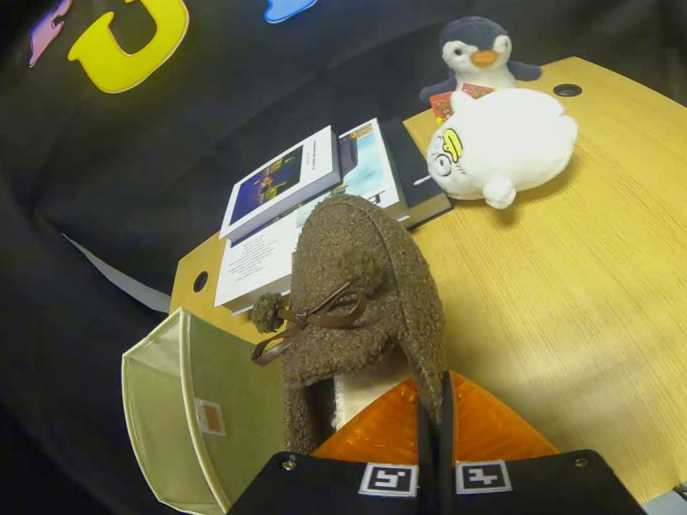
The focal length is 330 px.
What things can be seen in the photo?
There are two plush toys, some books, a fuzzy hat with a bow, a fabric bin and a table.
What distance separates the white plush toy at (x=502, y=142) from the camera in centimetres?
Its depth is about 30.9 centimeters.
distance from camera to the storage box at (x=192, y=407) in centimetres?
The depth is 24.7 centimeters.
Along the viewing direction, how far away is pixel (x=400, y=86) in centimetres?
Somewhere near 61.2 centimeters.
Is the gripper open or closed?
Closed, holding the hat
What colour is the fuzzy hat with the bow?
Brown
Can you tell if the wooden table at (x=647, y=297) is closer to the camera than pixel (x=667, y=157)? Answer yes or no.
yes
